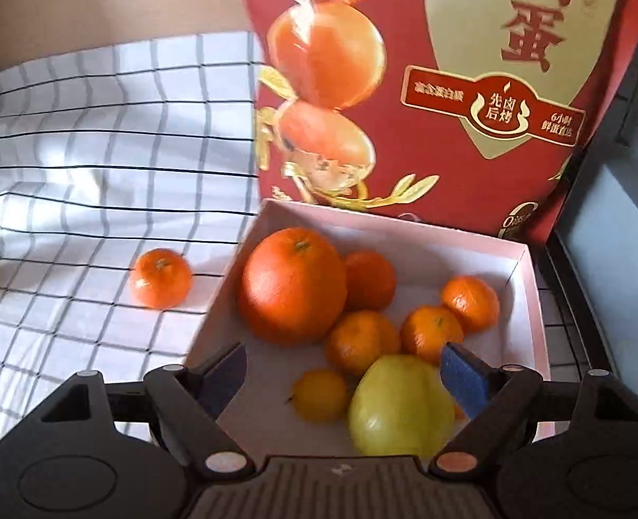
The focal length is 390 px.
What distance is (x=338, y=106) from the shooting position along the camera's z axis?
0.236 meters

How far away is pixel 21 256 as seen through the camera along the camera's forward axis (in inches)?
12.87

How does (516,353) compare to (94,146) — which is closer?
(516,353)

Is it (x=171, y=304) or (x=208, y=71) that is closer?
(x=171, y=304)

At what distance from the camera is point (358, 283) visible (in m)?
0.260

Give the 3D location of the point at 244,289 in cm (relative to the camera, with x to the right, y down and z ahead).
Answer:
(-4.4, 1.8, 23.1)

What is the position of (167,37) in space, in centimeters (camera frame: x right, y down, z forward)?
(-14.1, -20.1, 29.6)

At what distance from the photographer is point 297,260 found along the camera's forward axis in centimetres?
22.3

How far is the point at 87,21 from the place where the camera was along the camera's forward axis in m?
0.280

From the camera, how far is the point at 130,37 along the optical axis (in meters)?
0.295

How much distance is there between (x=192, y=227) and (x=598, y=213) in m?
0.352

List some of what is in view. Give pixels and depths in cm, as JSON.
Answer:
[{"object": "yellow-green fruit", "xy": [398, 413], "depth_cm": 18.2}, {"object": "pink box", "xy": [529, 300], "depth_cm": 23.1}, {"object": "big orange", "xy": [293, 284], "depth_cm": 22.1}]

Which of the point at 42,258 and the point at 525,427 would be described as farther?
the point at 42,258

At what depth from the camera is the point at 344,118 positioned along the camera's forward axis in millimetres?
238

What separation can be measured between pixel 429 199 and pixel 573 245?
0.478 ft

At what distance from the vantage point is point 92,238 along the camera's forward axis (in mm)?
345

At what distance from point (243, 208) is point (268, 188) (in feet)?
0.132

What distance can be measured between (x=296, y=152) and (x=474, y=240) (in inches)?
5.63
